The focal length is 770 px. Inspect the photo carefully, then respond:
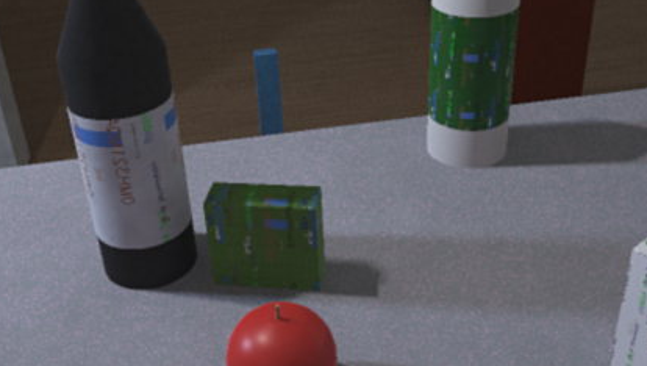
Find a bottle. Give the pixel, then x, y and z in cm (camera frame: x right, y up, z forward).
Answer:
[474, 13], at (12.7, 14.4, 64.9)

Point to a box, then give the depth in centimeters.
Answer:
[266,235], 56.9 centimeters

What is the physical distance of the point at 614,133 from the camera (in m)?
0.776

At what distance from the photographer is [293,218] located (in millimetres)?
557

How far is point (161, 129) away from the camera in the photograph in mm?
542

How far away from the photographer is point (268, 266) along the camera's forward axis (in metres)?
0.585

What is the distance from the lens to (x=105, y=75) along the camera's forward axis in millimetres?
501

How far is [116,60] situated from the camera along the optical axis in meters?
0.500

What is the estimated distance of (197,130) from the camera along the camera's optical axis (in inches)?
98.84

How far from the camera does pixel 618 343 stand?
49.4 cm
